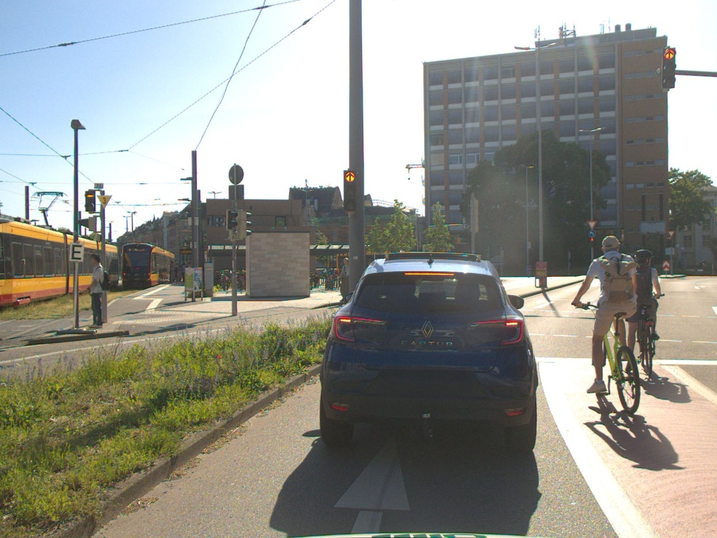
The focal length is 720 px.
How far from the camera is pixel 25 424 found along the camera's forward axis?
595cm

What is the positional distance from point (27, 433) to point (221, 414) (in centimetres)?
164

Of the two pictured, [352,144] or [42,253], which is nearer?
[352,144]

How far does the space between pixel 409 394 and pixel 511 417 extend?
2.61ft

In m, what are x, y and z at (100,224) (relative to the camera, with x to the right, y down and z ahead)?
(-7.15, -1.17, 20.37)

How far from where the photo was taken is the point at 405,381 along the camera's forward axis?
18.3ft

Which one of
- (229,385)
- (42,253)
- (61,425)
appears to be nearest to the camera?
(61,425)

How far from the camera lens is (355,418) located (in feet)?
18.6

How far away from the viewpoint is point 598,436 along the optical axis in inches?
257

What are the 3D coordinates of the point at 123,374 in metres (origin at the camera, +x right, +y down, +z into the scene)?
(-2.68, 1.14, 8.39)

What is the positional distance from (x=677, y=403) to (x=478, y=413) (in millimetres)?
3681

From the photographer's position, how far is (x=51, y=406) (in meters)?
6.67

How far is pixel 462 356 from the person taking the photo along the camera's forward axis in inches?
217

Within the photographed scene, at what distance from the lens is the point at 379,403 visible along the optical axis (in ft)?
18.1

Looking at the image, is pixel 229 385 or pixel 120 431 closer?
pixel 120 431

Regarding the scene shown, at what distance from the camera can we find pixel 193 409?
661 cm

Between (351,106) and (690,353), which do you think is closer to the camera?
(690,353)

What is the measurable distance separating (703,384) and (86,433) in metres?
7.44

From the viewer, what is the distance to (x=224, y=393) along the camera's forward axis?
7385 millimetres

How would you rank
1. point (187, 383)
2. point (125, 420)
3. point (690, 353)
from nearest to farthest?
point (125, 420)
point (187, 383)
point (690, 353)

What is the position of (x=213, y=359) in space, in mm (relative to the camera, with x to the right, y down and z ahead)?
(-1811, 1074, 9138)

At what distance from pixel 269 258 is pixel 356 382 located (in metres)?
27.7

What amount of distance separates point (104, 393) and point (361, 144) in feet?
29.0
